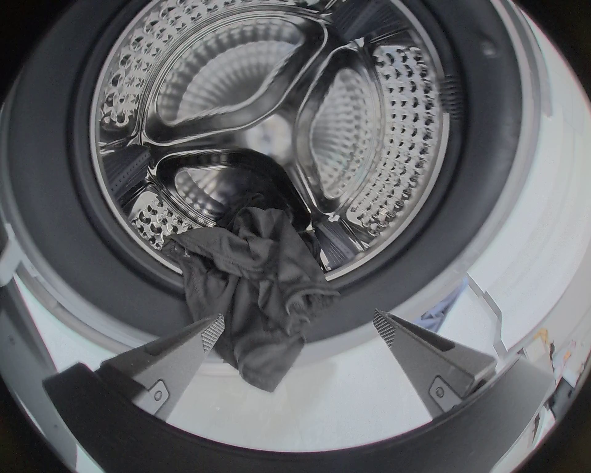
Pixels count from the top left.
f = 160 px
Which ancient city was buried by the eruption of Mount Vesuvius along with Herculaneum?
Pompeii

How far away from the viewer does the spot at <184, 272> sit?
13.7 centimetres

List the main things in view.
Laundry machine, metal drum, dark cloth, two gripper fingers

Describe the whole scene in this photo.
A gripper with two ridged fingers is facing the open door of a front-loading laundry machine. A dark grey piece of cloth hangs over the lower rim of the opening, partly inside the shiny metal drum. The machine's body is white, with a dark ring around the opening.

